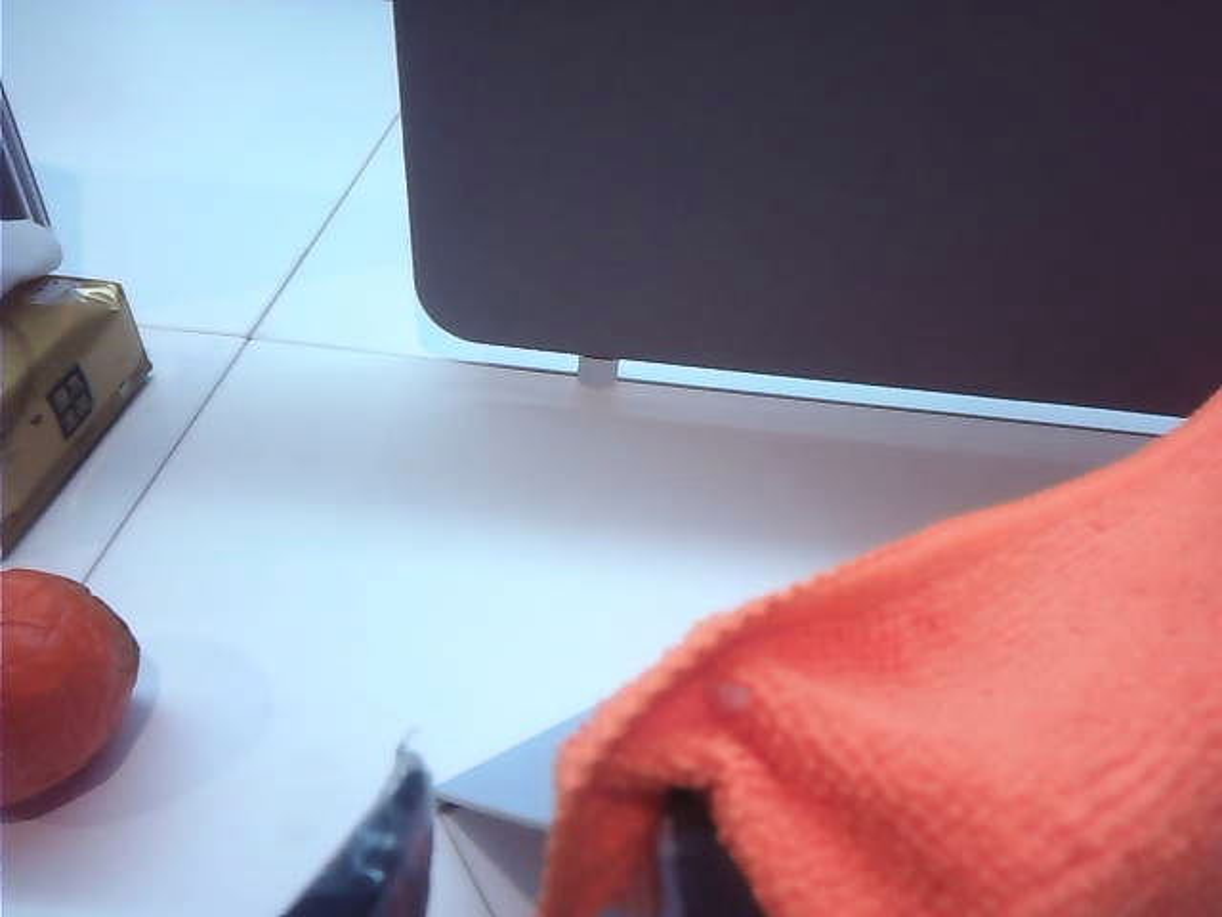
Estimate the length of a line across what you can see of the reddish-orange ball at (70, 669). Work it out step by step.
True size ≈ 6.5 cm
Opposite edges: (70, 579), (70, 782)
Apparent size = 782 - 579 = 203 px
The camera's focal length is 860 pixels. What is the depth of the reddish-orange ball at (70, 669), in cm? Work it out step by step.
Depth = focal length · true size / apparent size = 860 · 6.5 / 203 = 27.5 cm
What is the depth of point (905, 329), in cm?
46.4
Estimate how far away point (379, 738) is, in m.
0.32
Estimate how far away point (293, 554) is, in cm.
38.3
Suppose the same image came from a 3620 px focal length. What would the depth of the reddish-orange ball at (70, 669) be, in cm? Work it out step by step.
Depth = focal length · true size / apparent size = 3620 · 6.5 / 203 = 115.9 cm
